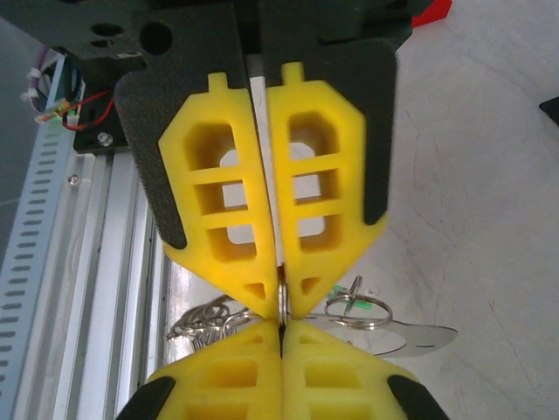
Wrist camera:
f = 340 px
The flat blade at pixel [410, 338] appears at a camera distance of 0.26 metres.
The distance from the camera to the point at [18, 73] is 0.40 metres.
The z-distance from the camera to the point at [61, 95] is 0.38 metres.
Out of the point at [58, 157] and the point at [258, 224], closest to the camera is the point at [258, 224].
